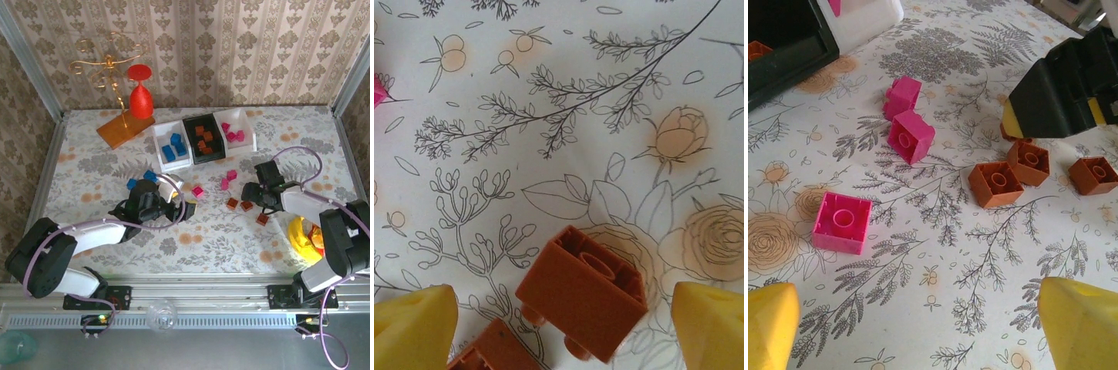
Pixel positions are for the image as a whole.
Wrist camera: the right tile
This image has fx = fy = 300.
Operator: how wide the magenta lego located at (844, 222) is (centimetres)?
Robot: Just about 3.2 cm.
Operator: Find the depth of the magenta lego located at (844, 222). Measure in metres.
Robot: That's 0.191 m.
